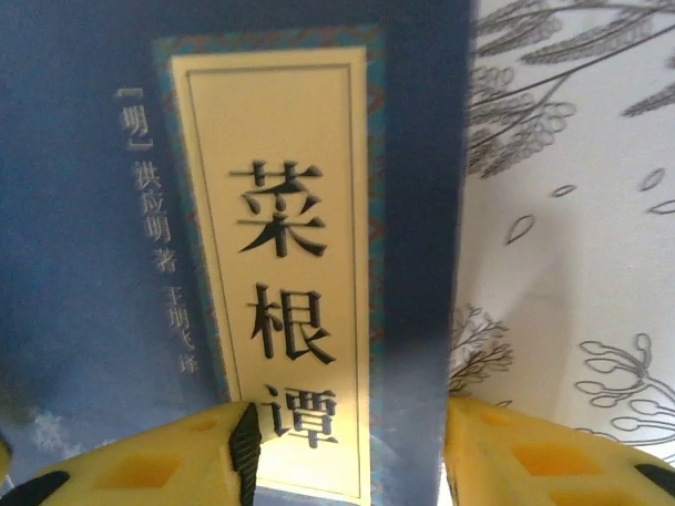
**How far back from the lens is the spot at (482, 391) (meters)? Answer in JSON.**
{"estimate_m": 0.092}

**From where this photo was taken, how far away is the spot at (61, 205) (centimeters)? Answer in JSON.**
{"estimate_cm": 8.6}

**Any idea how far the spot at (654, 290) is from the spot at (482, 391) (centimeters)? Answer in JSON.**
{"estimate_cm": 3.8}

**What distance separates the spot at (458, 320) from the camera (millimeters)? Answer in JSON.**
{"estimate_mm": 86}

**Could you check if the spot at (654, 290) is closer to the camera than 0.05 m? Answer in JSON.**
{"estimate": false}

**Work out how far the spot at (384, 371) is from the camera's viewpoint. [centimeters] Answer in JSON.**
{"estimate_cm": 8.3}

